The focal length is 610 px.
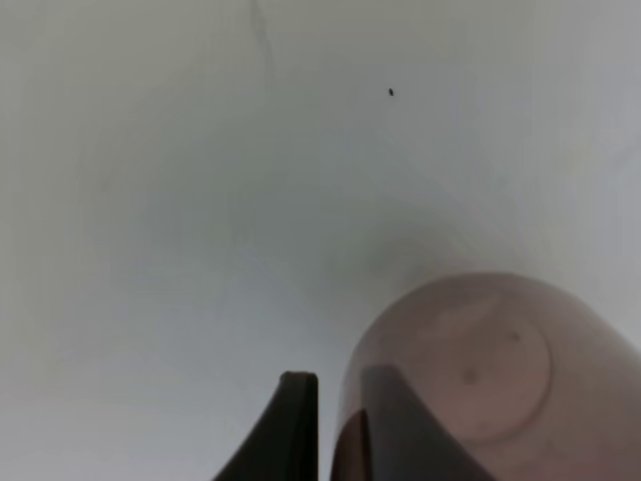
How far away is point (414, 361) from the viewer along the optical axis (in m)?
0.165

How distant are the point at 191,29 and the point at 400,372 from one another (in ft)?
0.339

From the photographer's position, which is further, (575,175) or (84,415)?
(84,415)

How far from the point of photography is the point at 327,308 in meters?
0.169

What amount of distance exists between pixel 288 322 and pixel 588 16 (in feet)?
0.355

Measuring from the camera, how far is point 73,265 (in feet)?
0.548

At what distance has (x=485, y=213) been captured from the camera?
0.161 m

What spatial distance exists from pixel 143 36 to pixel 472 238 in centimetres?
9.8

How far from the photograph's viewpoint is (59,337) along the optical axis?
0.173 meters

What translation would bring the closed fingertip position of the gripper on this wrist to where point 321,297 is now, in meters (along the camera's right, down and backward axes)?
(-0.005, -0.015, -0.045)

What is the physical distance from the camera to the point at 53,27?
5.83 inches

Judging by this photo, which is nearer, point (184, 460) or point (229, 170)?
point (229, 170)

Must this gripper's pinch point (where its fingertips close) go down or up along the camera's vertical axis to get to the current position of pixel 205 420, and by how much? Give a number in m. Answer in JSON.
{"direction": "down", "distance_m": 0.022}

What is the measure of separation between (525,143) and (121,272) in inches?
4.42

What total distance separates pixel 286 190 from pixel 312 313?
0.116ft

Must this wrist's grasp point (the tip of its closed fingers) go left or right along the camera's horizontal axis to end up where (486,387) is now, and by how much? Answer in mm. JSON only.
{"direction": "right", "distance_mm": 39}

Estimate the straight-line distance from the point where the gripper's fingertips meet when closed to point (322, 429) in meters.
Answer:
0.059

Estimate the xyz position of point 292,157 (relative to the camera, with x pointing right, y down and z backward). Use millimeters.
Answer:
(-8, -22, -157)

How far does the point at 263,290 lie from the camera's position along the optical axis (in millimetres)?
168

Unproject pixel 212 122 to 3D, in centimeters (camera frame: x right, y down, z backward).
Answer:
(-2.9, -3.1, -15.5)

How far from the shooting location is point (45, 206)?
0.162 m

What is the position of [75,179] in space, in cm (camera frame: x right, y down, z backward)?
(-6.5, -1.7, -16.0)

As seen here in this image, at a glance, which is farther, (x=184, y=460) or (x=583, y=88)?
(x=184, y=460)

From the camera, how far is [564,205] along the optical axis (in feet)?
0.525

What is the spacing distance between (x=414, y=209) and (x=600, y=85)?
5.4cm
